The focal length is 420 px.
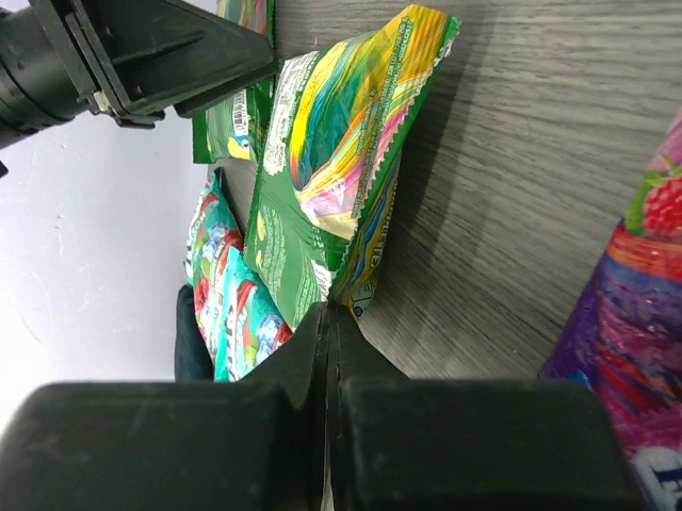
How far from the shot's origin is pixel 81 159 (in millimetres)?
489

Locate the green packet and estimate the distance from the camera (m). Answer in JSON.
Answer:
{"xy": [320, 182], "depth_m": 0.146}

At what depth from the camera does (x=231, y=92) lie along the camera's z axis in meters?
0.270

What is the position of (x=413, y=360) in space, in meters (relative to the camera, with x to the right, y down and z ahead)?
(0.031, 0.039, 0.164)

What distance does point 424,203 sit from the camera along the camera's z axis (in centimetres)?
15.3

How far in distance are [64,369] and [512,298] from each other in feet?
2.297

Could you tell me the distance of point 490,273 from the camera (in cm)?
12.7

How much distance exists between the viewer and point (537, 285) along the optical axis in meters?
0.113

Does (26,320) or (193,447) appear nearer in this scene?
(193,447)

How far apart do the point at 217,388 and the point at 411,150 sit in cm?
13.9

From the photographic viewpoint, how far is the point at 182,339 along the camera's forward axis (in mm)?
549

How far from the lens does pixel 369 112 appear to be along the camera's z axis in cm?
12.5

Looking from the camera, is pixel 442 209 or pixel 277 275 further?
pixel 277 275

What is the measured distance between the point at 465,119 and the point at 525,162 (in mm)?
28

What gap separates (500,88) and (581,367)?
0.265 ft

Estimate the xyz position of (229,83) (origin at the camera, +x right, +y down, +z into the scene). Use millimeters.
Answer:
(-68, -113, 266)

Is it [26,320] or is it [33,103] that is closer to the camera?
[33,103]

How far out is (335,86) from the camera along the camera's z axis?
0.141m
